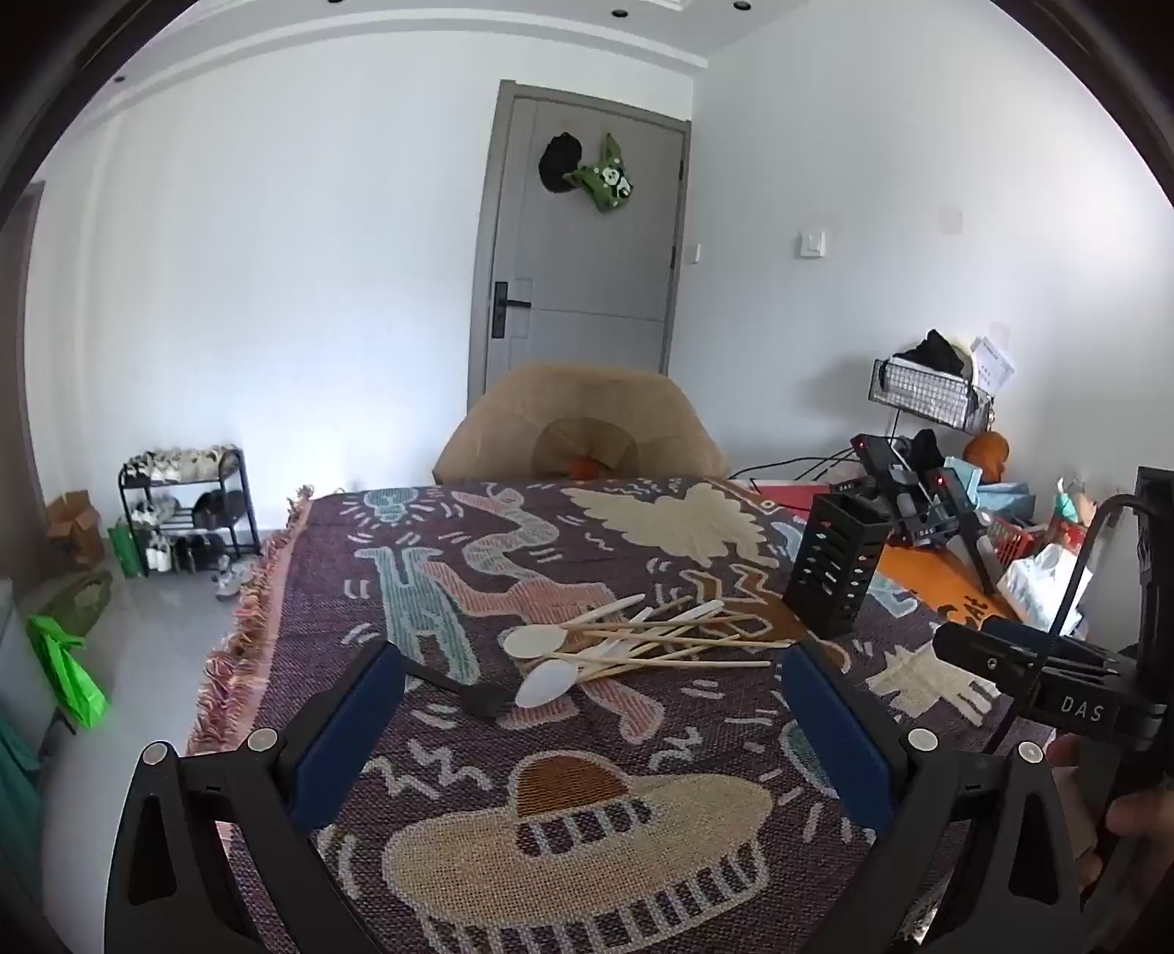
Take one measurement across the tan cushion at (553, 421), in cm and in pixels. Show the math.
Real size ≈ 46.9 cm
Edge pixels: (461, 424), (698, 418)
Size in pixels = √((698 − 461)² + (424 − 418)²) = 237 px
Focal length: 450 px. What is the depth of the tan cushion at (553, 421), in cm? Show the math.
Depth = focal length × real size / size in pixels = 450 × 46.9 / 237 = 89.1 cm
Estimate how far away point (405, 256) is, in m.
1.423
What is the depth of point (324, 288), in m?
1.359
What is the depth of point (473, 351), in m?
1.674
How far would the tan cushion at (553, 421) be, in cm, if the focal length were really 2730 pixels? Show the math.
Depth = focal length × real size / size in pixels = 2730 × 46.9 / 237 = 540.2 cm
